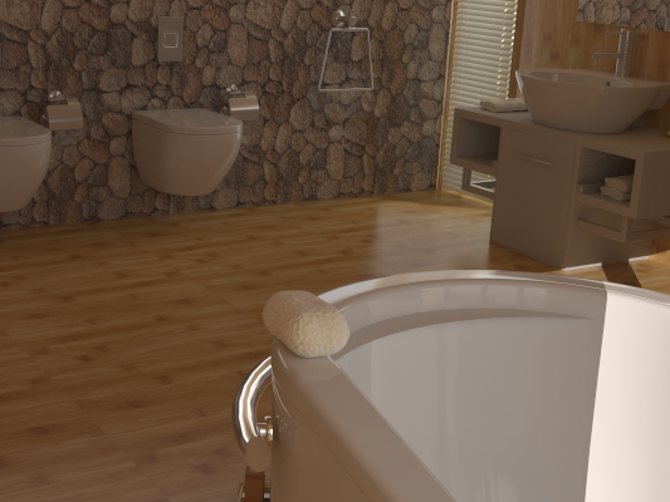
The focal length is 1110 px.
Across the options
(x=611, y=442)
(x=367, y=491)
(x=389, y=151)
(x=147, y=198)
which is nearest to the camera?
(x=367, y=491)

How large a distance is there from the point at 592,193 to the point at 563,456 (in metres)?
2.62

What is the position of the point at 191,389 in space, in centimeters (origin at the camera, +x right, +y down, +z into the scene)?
(-43, 41, 329)

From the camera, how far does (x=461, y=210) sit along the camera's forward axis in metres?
5.73

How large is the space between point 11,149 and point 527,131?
2.17 meters

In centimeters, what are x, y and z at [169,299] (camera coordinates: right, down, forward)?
(-61, 18, 408)

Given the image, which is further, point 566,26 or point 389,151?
point 389,151

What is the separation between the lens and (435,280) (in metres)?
2.12

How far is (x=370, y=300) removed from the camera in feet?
6.59

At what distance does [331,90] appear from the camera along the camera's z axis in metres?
5.47

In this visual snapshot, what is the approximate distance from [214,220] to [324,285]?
3.50ft

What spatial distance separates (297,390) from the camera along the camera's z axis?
1.62 m

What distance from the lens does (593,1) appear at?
513 cm

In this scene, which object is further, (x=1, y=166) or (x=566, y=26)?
(x=566, y=26)

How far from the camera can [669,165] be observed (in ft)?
14.6

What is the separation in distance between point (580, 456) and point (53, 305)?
2.31 metres

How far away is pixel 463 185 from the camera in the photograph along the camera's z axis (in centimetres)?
529

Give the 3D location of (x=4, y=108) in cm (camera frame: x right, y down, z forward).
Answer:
(-142, -61, 470)

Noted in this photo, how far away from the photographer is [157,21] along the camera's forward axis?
4.99 m

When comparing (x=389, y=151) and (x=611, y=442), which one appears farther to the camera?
(x=389, y=151)

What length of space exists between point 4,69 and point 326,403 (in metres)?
3.52

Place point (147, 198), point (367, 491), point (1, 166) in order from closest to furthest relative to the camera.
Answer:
point (367, 491) → point (1, 166) → point (147, 198)

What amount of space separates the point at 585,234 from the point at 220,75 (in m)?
1.82
